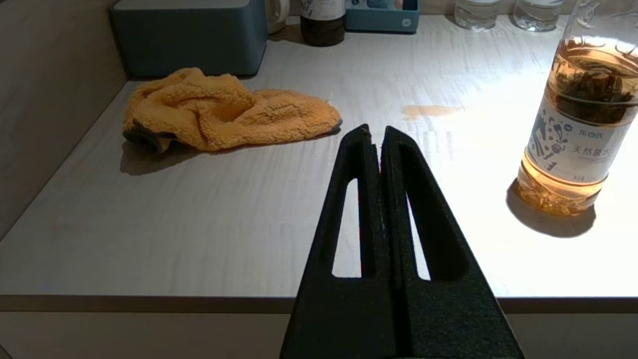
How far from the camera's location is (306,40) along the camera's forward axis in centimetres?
64.0

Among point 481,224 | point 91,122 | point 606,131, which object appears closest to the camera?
point 606,131

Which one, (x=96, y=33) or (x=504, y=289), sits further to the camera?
(x=96, y=33)

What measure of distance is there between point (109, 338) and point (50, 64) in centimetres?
25.6

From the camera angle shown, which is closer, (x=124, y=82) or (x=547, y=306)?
(x=547, y=306)

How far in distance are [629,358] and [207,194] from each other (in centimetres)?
37.4

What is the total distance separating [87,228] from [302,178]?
7.32 inches

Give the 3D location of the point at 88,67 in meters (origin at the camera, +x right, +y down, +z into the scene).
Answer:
(-0.247, -0.121, 0.491)

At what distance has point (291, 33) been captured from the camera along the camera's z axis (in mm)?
672

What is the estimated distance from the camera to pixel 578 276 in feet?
1.070

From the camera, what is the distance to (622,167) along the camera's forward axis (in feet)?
1.371

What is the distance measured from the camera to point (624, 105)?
0.300 meters

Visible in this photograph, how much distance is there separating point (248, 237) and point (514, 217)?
8.61 inches

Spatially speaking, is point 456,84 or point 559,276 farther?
point 456,84

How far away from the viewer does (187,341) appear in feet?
1.198

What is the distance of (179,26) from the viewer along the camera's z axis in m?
0.522

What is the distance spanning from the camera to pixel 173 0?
53.0 centimetres

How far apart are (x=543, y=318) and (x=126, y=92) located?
501 millimetres

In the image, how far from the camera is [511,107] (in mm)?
500

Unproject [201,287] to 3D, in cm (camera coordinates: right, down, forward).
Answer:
(-8.5, 7.8, 33.8)

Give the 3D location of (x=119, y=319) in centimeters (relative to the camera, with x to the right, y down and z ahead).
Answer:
(-14.9, 10.5, 35.2)

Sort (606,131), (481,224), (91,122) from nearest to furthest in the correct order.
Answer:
(606,131)
(481,224)
(91,122)

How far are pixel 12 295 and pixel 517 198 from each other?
402mm
